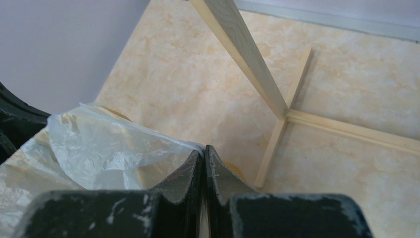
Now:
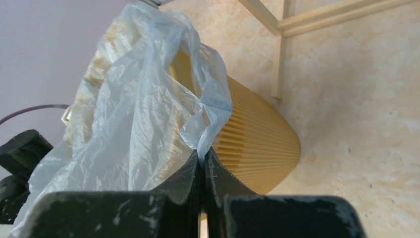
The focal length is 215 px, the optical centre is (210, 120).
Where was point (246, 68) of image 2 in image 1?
[235, 131]
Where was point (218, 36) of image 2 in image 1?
[213, 74]
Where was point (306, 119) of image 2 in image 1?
hidden
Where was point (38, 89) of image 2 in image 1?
out of view
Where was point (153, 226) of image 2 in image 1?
on the gripper
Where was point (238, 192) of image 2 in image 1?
on the gripper
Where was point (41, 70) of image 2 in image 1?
out of view
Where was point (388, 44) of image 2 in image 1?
[384, 187]
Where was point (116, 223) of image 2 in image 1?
on the gripper
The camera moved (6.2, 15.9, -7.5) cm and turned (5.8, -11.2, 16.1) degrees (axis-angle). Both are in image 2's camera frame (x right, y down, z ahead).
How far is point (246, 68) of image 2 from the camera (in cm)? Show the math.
Same point in image 1: (235, 131)
Lens distortion: small
Corrected for the turn = (235, 131) rotated by (-5.8, 11.2, -16.1) degrees = (284, 140)
Shift in y = 140 - 68 = 72 px
Pixels from centre = 140 - 120 = 20 px
Depth = (focal length * move down - pixels from centre * move ahead) / shift = (215 * 15.9 - 20 * (-7.5)) / 72 = (3418.5 - (-150)) / 72 = 3568.5 / 72 = 49.6 cm
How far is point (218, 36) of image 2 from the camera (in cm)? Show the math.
Same point in image 1: (213, 74)
Lens distortion: small
Corrected for the turn = (213, 74) rotated by (-5.8, 11.2, -16.1) degrees = (245, 91)
Shift in y = 91 - 36 = 55 px
Pixels from centre = 91 - 120 = -29 px
Depth = (focal length * move down - pixels from centre * move ahead) / shift = (215 * 15.9 - (-29) * (-7.5)) / 55 = (3418.5 - 217.5) / 55 = 3201 / 55 = 58.2 cm
